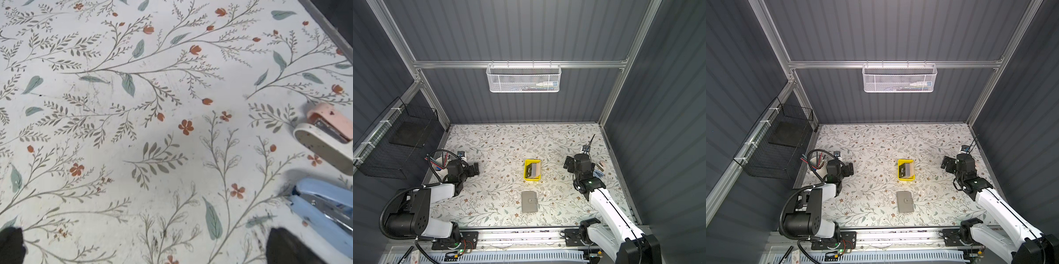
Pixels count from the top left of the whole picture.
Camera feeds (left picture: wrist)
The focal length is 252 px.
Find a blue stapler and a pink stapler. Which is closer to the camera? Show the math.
Blue stapler: at (331, 212), depth ≈ 20.4 cm
Pink stapler: at (336, 139), depth ≈ 23.5 cm
Depths: 20.4 < 23.5
Answer: blue stapler
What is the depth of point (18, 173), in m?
0.280
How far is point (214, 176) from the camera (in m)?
0.254
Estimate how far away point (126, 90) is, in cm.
31.5
